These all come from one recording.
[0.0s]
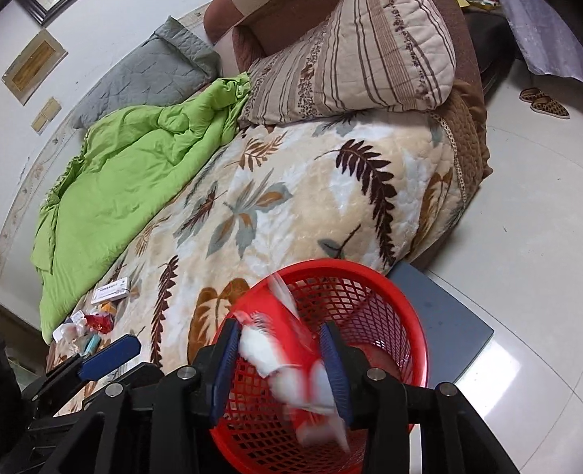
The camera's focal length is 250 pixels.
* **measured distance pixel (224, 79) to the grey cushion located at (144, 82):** 442 millimeters
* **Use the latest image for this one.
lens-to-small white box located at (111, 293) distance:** 448 millimeters
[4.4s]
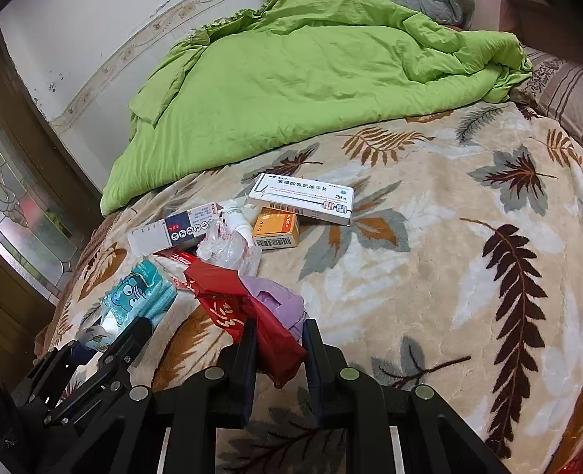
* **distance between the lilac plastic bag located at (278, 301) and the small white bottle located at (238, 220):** 192 millimeters
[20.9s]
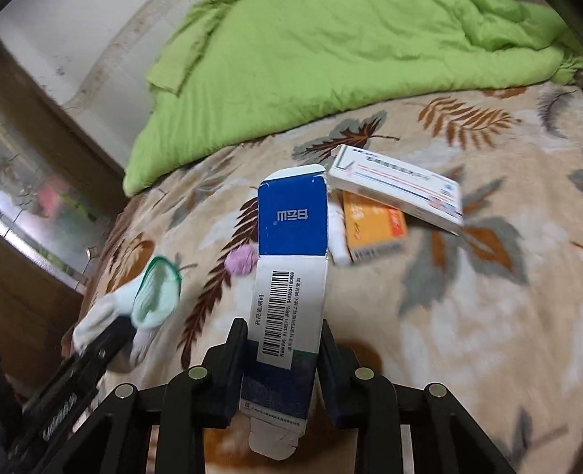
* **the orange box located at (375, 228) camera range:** 181 millimeters
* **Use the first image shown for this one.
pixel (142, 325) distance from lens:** 341 millimeters
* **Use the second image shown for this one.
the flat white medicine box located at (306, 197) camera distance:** 266 millimeters
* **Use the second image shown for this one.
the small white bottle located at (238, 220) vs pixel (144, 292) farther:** the small white bottle located at (238, 220)
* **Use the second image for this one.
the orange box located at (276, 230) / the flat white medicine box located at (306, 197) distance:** 48 millimeters
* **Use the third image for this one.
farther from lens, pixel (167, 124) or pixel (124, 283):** pixel (167, 124)
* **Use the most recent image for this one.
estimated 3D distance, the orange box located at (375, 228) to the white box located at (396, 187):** 36 millimeters
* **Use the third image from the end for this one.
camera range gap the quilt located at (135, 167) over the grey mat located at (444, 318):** 429 millimeters
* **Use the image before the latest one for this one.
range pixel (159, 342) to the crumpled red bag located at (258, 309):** 189 millimeters
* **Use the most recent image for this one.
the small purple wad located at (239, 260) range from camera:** 233 millimeters
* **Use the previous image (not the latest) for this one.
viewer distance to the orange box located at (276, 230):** 259 millimeters
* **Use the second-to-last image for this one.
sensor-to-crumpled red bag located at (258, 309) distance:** 108 millimeters
